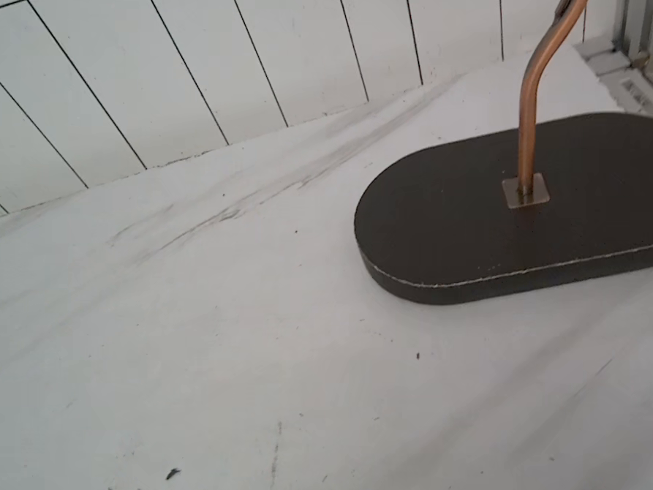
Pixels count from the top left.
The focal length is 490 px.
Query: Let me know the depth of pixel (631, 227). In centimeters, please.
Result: 24.6 centimeters or so.
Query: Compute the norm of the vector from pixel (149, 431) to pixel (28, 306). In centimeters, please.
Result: Roughly 16.6 centimeters in a straight line.
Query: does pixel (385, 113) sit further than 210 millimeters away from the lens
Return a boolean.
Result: true
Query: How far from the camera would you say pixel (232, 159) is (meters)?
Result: Looks like 0.457 meters.
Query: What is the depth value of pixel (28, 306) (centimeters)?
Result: Approximately 40.0 centimeters.
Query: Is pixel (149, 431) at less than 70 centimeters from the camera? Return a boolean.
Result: true
